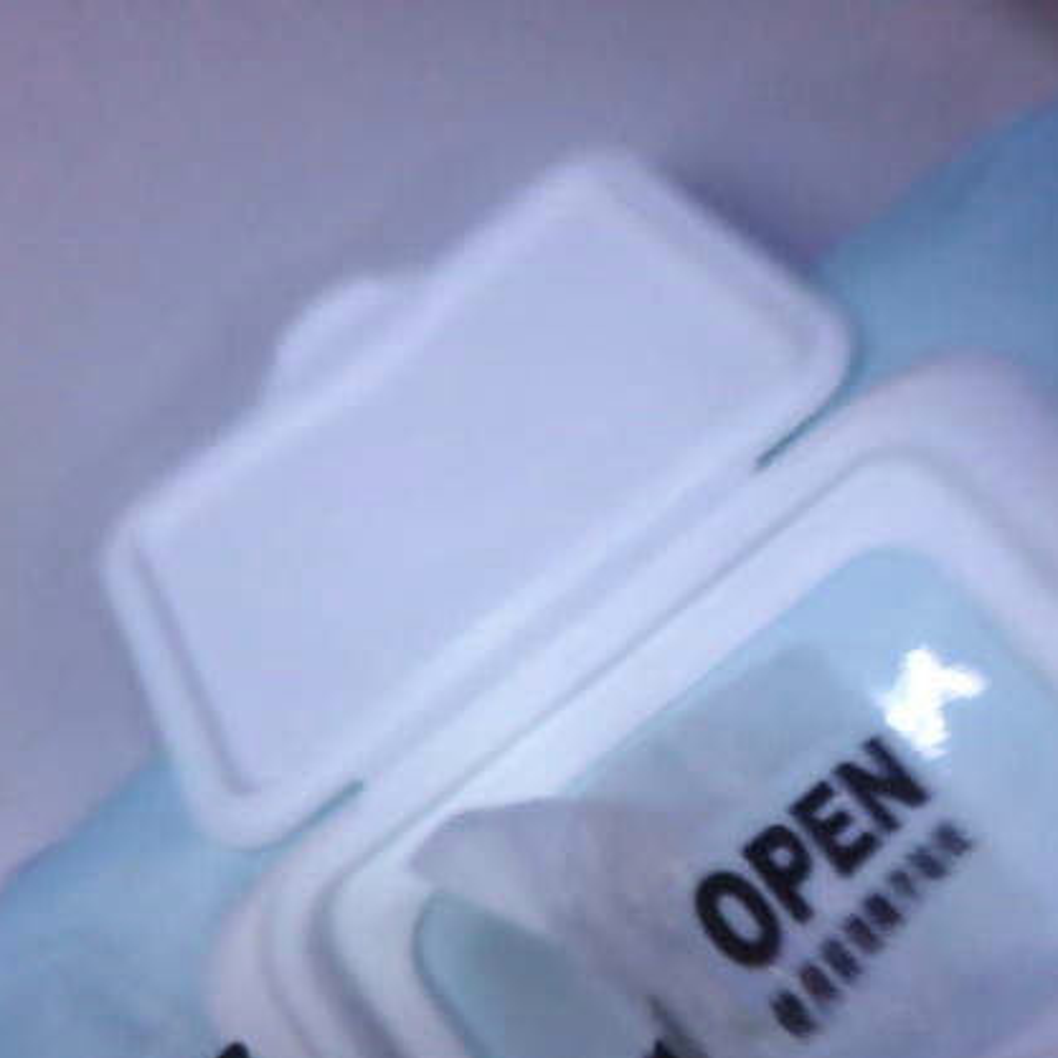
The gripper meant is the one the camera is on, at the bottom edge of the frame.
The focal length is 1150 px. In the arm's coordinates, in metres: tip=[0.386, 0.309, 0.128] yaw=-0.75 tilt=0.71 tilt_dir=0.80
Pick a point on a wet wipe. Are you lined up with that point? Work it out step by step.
Wet wipe: at (572, 876)
Going straight down, the gripper lands at: (479, 982)
Gap right in the image ≈ 0.010 m
Gap up in the image ≈ 0.011 m
Image right, in the arm's axes = (cos(yaw), sin(yaw)) = (cos(-0.75), sin(-0.75)) = (0.732, -0.682)
Image up, in the arm's axes = (-sin(yaw), cos(yaw)) = (0.682, 0.732)
Move = gap right × image right + gap up × image up = 0.010 × (0.732, -0.682) + 0.011 × (0.682, 0.732) = (0.015, 0.001) m
New position = tip + move = (0.386, 0.309) + (0.015, 0.001) = (0.401, 0.310) m
Distance to move = √(0.015² + 0.001²) = 0.015 m
Lined up (within 0.02 m)? 0.015 < 0.02, so yes
